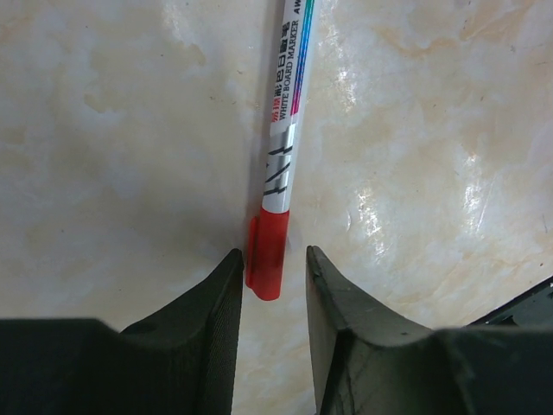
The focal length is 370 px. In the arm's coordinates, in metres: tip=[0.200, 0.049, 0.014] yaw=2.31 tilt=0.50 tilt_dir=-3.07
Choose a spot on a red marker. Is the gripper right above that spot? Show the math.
Red marker: pixel (270, 224)
Where the gripper would land: (274, 255)
Error right in the picture ≈ -0.002 m
Error up in the picture ≈ 0.015 m
Picture right, in the arm's axes = (cos(yaw), sin(yaw)) = (cos(2.31), sin(2.31)) = (-0.674, 0.739)
Picture up, in the arm's axes = (-sin(yaw), cos(yaw)) = (-0.739, -0.674)
Move = error right × picture right + error up × picture up = -0.002 × (-0.674, 0.739) + 0.015 × (-0.739, -0.674) = (-0.010, -0.012) m
Target = tip + move = (0.200, 0.049) + (-0.010, -0.012) = (0.190, 0.037) m
Length of the move = √((-0.010)² + (-0.012)²) = 0.016 m
Lined up (within 0.02 m)? 0.016 < 0.02, so yes
